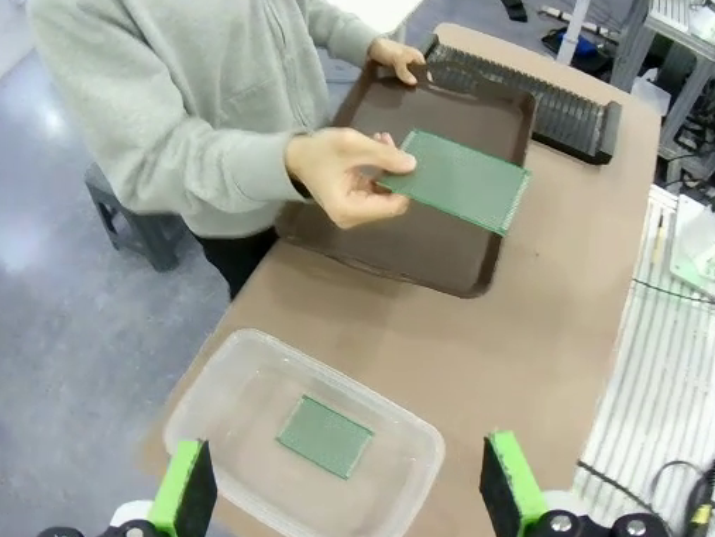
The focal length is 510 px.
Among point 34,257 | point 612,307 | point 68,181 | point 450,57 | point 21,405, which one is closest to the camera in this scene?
point 612,307

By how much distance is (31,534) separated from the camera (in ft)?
4.293

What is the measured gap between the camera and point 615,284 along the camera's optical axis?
82.7 centimetres

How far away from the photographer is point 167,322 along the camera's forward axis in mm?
1730

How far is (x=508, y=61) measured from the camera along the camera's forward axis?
1.093 m

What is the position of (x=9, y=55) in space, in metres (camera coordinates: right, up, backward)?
(-2.307, 1.447, -2.611)

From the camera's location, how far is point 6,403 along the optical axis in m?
1.537

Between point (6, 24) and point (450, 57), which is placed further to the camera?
point (6, 24)

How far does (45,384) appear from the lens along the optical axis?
5.214 feet

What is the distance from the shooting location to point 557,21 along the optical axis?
272.8 centimetres

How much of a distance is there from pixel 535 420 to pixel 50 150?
7.973 ft

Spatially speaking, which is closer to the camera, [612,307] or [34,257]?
[612,307]

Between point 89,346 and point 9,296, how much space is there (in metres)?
0.496

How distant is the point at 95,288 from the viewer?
178.6 cm

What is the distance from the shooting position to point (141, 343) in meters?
1.686

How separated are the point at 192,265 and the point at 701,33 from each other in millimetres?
2157

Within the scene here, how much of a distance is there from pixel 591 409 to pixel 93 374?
1.596 m

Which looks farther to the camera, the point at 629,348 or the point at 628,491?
the point at 629,348

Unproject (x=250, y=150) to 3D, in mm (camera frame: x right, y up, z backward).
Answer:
(-111, 124, -513)

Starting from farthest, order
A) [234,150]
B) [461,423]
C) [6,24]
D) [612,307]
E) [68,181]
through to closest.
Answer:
[6,24] → [68,181] → [612,307] → [461,423] → [234,150]

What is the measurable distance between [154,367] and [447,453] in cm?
127.0

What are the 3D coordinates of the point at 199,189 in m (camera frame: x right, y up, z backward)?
(-0.179, 0.090, -0.554)

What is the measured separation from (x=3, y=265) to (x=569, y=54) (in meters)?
2.606
